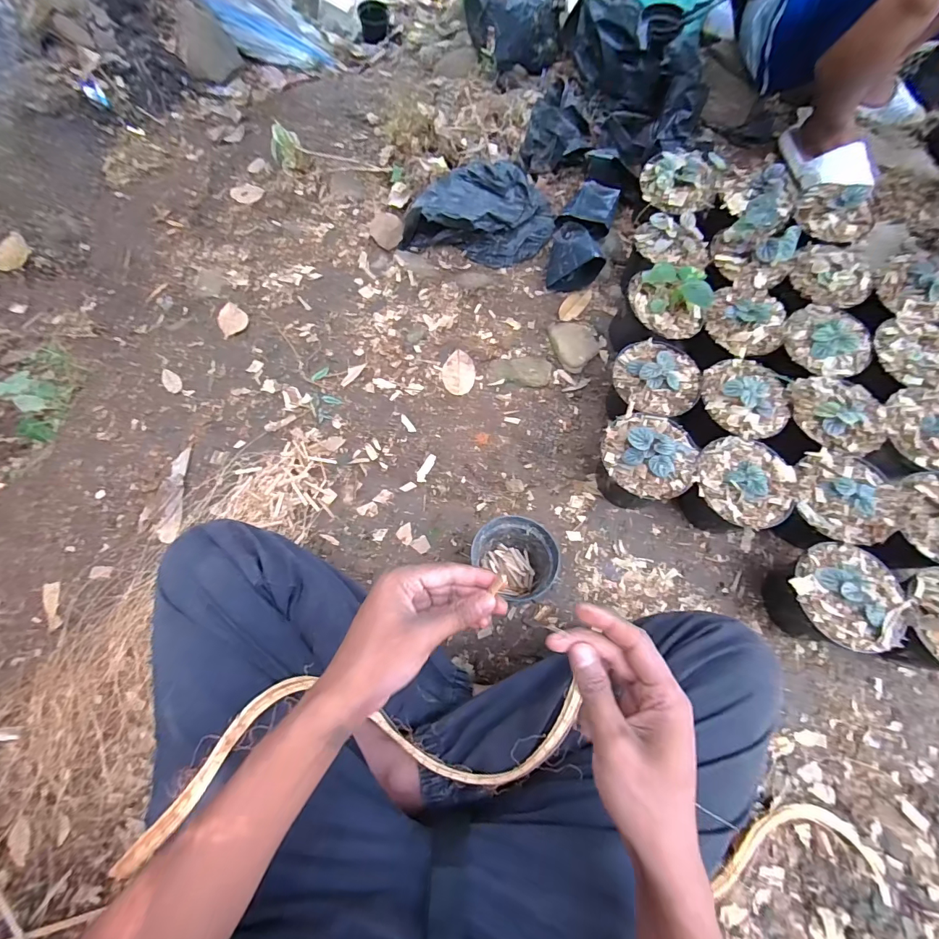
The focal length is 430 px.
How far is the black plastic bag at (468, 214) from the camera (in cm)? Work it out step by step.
Edges: (405, 218), (554, 218)
Actual size ≈ 31.7 cm
Size in the image = 554 - 405 = 149 px
Distance = focal length × actual size / size in the image = 430 × 31.7 / 149 = 91.5 cm
